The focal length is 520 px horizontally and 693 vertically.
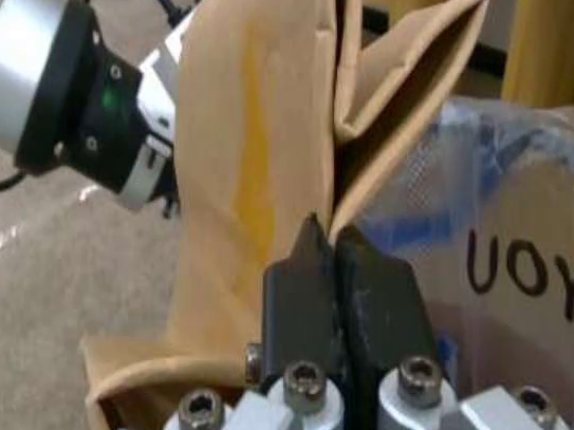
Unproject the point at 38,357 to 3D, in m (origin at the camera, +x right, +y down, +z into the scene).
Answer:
(-0.369, 0.159, 0.751)

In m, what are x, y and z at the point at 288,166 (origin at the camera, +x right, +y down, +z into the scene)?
(0.000, -0.011, 0.152)

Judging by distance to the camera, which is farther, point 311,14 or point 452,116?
point 452,116

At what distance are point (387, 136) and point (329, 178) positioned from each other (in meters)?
0.019

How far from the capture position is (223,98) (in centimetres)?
17.2

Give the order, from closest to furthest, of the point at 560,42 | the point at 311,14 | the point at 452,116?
1. the point at 311,14
2. the point at 452,116
3. the point at 560,42

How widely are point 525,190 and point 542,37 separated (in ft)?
1.790

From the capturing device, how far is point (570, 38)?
0.816 meters

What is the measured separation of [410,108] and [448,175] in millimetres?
150

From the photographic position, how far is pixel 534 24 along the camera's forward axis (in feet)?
2.227

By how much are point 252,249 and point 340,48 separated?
2.30 inches

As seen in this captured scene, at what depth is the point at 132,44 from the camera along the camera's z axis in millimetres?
1629

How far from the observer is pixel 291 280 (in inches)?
4.66

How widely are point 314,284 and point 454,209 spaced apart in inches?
7.65

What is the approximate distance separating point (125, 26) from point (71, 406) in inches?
50.22

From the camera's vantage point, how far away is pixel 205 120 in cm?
18.2

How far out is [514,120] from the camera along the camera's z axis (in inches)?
9.95

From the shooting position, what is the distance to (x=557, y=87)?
838 millimetres

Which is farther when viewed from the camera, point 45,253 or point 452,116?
point 45,253

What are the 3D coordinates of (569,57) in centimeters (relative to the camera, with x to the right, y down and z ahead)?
(44.9, -18.8, 83.9)

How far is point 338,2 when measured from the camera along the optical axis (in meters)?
0.143

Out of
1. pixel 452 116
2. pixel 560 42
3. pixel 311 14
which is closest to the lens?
pixel 311 14

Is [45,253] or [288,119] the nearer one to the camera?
[288,119]
